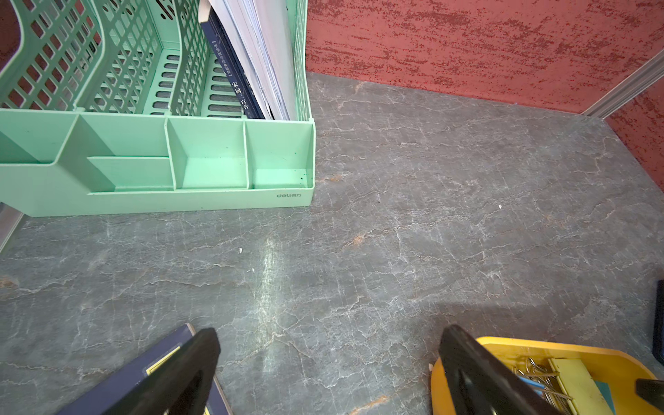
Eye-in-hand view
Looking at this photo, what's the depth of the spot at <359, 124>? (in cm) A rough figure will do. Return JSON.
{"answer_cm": 44}

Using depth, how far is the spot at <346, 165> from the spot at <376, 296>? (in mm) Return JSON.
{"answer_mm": 196}

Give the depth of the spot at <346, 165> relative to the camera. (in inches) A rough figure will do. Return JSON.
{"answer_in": 15}

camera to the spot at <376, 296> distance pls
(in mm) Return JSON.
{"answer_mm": 296}

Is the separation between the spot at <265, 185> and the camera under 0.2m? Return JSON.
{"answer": false}

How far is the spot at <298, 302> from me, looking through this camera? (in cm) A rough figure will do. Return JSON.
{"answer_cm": 27}

